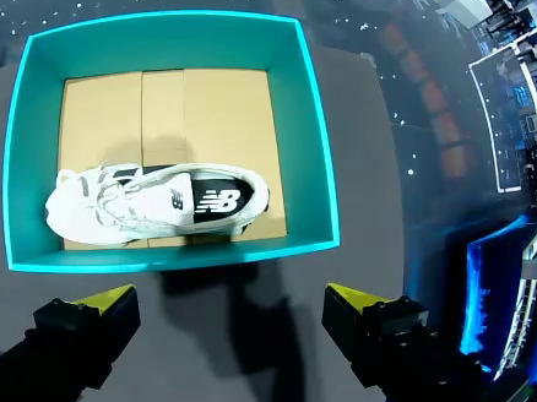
Question: Reading the image from its right edge, does the teal shoebox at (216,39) come later than the white sneaker?
Answer: no

Question: Asked to hand over the right-hand one of the two as seen in the picture, which would you give, the white sneaker or the teal shoebox?
Answer: the teal shoebox

